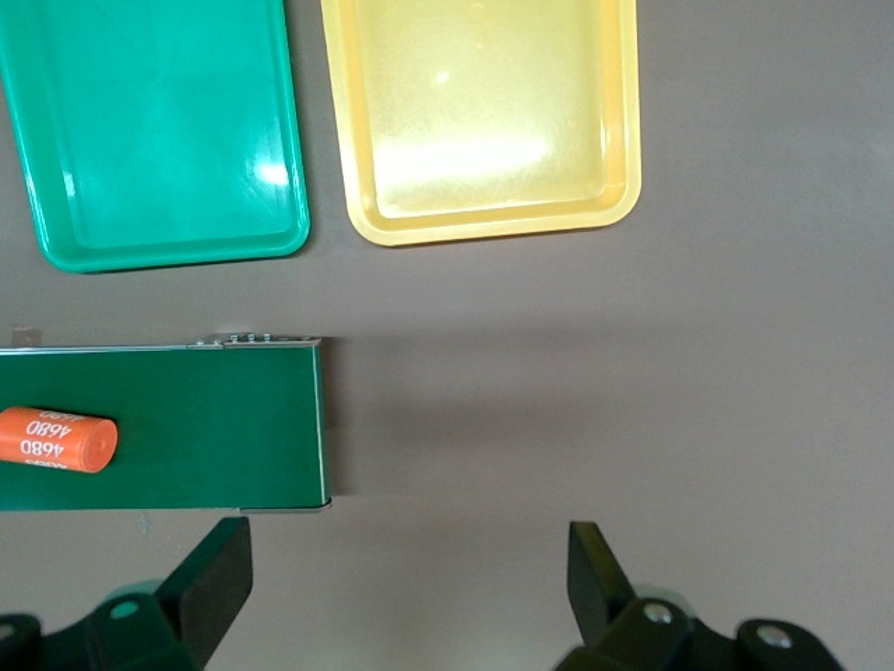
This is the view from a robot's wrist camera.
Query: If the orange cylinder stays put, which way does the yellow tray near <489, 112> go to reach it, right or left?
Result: Left.
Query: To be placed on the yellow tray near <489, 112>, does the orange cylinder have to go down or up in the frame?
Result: Up.
